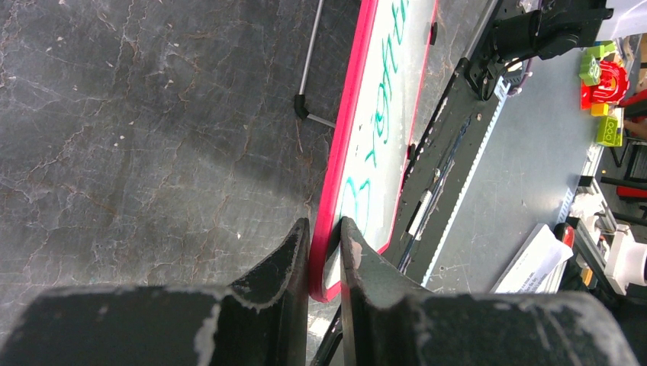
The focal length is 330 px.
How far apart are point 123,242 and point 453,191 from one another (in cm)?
43.4

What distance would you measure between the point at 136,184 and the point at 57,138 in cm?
6.1

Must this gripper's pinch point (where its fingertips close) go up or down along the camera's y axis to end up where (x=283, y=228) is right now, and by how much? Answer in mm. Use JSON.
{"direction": "down", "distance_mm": 29}

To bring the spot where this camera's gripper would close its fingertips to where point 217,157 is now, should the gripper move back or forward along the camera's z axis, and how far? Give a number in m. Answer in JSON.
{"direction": "forward", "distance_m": 0.157}

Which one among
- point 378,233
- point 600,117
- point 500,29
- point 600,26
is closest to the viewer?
point 378,233

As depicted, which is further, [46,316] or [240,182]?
[240,182]

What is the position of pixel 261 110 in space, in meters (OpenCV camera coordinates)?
(-0.067, -0.073, 0.327)

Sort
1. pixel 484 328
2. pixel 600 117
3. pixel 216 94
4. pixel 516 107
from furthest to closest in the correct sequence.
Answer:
pixel 600 117
pixel 516 107
pixel 216 94
pixel 484 328

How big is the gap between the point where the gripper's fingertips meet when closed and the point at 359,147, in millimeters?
39

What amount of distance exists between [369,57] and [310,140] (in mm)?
228

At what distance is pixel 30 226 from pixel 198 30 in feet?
0.659

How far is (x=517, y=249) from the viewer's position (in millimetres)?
637

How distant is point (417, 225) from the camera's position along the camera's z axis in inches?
18.44

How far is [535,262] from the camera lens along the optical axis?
0.633 meters

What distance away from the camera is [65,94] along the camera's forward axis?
0.789ft

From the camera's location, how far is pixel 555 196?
2.353ft

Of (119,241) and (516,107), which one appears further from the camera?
(516,107)

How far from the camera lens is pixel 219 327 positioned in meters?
0.036

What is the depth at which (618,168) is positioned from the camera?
3076 mm

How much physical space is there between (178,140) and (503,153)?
533mm

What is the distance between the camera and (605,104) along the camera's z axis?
2.523 feet

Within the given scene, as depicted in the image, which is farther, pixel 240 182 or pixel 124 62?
pixel 240 182

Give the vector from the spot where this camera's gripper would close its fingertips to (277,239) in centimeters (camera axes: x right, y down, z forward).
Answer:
(-5.2, 4.0, 19.8)

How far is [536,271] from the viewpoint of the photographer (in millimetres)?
627

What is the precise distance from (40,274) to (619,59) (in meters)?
1.158

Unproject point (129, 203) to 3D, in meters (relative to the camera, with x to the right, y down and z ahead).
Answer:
(-0.164, 0.016, 0.269)

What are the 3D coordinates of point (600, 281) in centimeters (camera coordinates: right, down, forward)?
(75.6, 27.3, 90.9)
